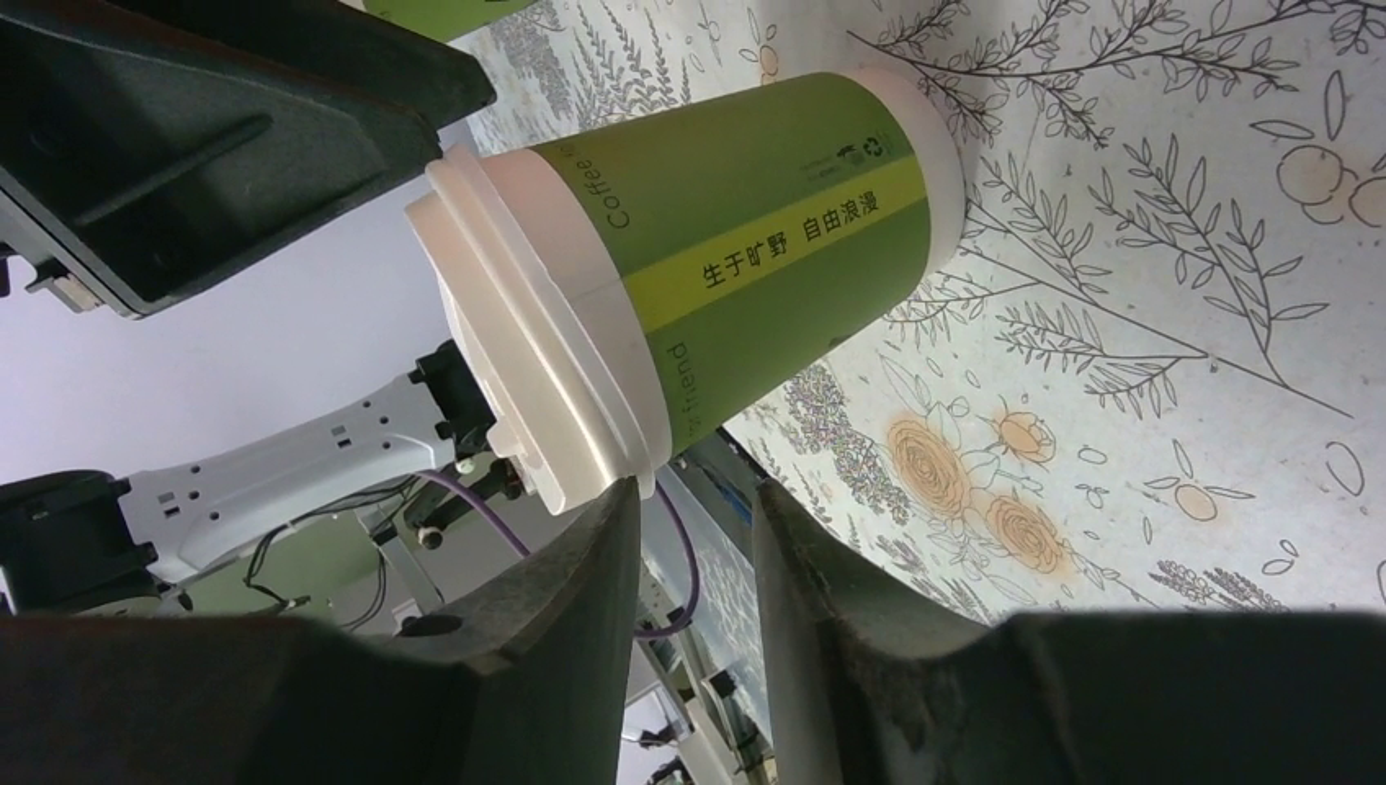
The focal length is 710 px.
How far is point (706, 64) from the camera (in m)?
0.26
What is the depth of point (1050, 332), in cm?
17.3
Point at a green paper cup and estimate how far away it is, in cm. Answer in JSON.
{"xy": [670, 249], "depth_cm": 13.4}
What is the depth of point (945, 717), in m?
0.04
